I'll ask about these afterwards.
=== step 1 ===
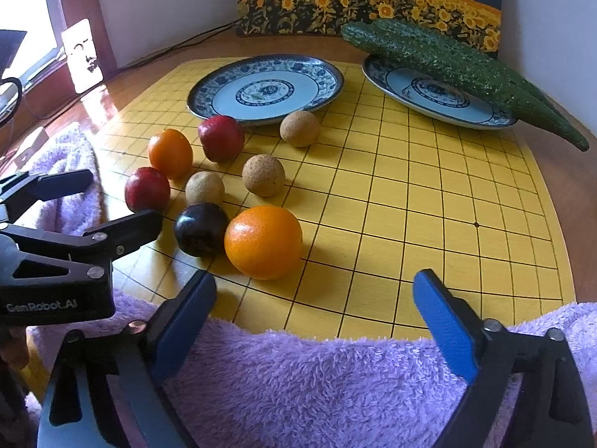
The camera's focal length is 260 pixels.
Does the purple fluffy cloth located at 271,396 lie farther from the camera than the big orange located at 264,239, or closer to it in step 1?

closer

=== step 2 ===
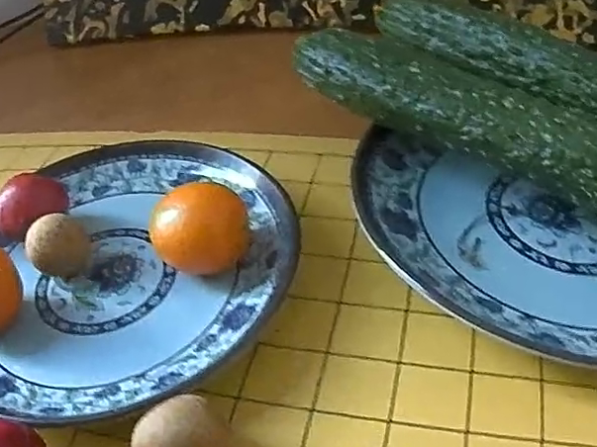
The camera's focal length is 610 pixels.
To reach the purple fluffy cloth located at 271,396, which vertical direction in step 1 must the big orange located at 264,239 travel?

down

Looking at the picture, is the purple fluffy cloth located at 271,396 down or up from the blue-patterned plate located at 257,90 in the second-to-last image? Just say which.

down

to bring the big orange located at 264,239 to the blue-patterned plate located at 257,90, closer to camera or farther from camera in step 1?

farther

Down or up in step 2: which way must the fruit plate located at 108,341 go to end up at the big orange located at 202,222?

up

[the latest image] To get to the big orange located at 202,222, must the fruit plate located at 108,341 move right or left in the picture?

right

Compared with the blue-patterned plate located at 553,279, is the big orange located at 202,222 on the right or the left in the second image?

left

